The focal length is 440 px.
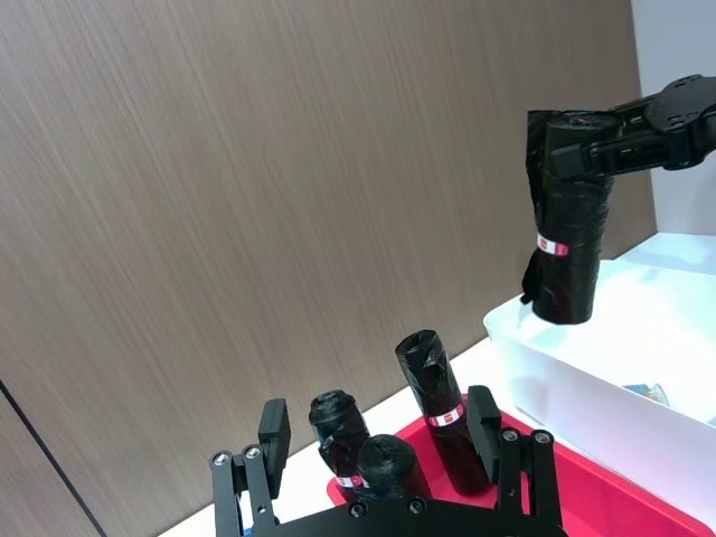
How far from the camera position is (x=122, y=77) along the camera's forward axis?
1.444ft

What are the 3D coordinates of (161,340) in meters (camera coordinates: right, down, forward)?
(-0.220, 0.086, 0.487)

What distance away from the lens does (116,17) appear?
1.417 feet

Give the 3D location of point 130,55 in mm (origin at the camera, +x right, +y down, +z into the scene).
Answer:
(-232, -210, 440)

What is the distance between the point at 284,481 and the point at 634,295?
0.478m

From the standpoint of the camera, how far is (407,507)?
131 millimetres

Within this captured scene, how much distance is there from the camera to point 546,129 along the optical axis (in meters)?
0.299

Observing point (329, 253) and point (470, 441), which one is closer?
point (470, 441)

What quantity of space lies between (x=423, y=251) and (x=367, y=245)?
0.088 metres

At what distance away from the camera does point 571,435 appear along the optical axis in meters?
0.438

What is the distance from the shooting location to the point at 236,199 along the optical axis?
0.503 meters

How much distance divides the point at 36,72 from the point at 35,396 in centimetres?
31.7

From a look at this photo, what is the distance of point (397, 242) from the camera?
0.601 meters

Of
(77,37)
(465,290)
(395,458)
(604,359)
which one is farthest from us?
(465,290)

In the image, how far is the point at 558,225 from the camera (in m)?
0.316

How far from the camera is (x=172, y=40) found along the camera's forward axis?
45.5 centimetres

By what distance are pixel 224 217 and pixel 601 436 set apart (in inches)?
17.26

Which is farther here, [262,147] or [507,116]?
[507,116]

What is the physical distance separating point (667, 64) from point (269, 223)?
704 mm

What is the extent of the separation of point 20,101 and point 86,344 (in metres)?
0.242

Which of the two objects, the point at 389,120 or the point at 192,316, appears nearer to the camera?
the point at 192,316

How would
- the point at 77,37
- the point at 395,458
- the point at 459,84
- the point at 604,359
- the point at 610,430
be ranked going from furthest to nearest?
1. the point at 459,84
2. the point at 604,359
3. the point at 77,37
4. the point at 610,430
5. the point at 395,458

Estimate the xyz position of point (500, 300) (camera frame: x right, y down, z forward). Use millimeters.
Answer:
(222, 59, 696)
